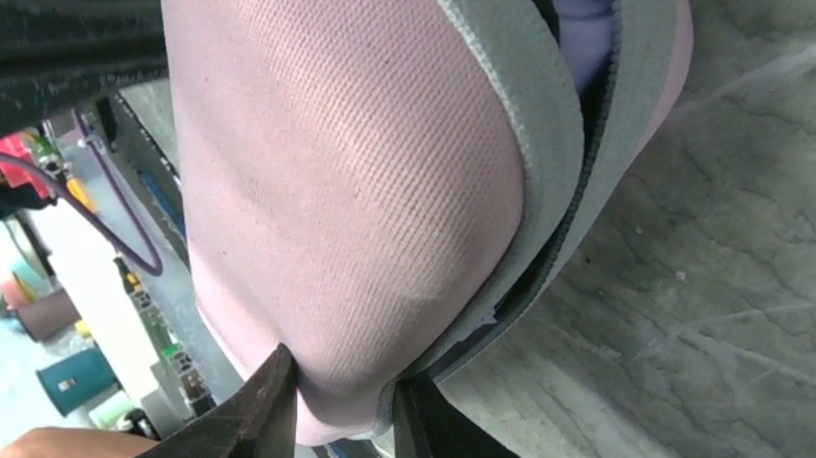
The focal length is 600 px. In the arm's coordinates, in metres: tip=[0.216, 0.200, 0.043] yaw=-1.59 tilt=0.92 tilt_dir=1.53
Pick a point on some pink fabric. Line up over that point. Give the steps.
Pink fabric: pixel (355, 168)
Where the gripper would land: (458, 295)
Offset right in the image: about 0.021 m (measured in the arm's xy plane; from this camera angle, the point appears left of the landing spot)
Offset up in the image: about 0.079 m
Image right, in the arm's axes = (cos(yaw), sin(yaw)) = (cos(-1.59), sin(-1.59)) = (-0.019, -1.000)
Image up, in the arm's axes = (-sin(yaw), cos(yaw)) = (1.000, -0.019)
Move = offset right * image right + offset up * image up = 0.021 * (-0.019, -1.000) + 0.079 * (1.000, -0.019) = (0.079, -0.023) m
Target = tip + move = (0.216, 0.200) + (0.079, -0.023) = (0.295, 0.177) m
Distance to move = sqrt(0.079^2 + (-0.023)^2) = 0.082 m
Lined up to begin with (within 0.02 m)? 0.082 >= 0.02, so no
